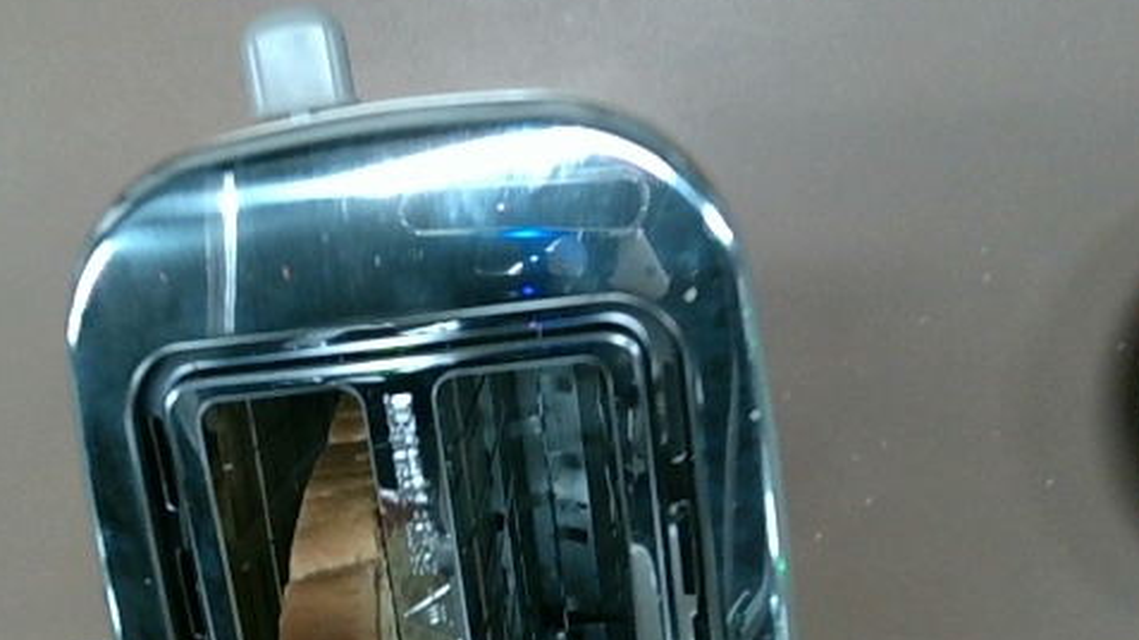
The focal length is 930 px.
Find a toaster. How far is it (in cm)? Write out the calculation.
Location: (507, 273)
Edges: (89, 484), (771, 414)
Apparent size = √((771 - 89)² + (484 - 414)²) = 686 px
True size ≈ 14.8 cm
Distance from the camera = focal length · true size / apparent size = 930 · 14.8 / 686 = 20.1 cm
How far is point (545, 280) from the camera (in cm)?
18.6
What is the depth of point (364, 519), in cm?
19.7
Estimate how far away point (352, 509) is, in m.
0.20
